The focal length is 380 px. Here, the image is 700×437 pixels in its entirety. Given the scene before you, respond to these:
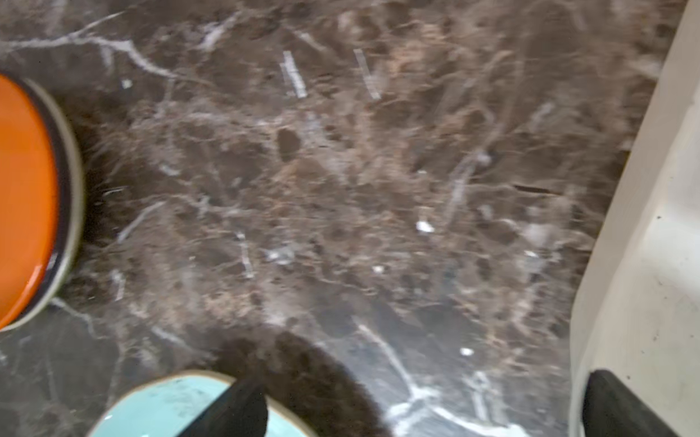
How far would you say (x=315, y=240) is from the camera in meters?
0.20

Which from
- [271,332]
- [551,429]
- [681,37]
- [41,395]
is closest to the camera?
[681,37]

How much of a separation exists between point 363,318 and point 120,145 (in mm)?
185

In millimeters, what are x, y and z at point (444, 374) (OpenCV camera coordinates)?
(45, 67, 177)

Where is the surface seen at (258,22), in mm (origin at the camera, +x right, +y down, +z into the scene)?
(-49, -102, 214)

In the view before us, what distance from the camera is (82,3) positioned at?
274 mm

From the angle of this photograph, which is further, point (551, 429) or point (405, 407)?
point (405, 407)

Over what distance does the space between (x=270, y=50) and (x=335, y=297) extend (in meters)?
0.13

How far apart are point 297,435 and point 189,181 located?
5.57 inches

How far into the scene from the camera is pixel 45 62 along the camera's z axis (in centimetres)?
29.1

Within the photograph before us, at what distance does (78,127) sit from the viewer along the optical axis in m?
0.28

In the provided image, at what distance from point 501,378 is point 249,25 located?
21.4 cm

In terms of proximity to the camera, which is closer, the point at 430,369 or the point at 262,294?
the point at 430,369

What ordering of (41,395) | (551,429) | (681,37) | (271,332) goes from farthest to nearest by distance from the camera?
(41,395)
(271,332)
(551,429)
(681,37)

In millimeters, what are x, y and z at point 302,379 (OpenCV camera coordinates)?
(-22, 77, 213)

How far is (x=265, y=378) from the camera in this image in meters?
0.22

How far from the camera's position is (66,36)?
28.2cm

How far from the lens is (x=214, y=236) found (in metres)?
0.23

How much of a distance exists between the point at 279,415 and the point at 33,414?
8.44 inches

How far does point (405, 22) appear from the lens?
0.18m

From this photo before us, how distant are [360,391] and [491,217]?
10.4 cm

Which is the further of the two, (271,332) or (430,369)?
(271,332)

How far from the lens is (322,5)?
19.6 centimetres
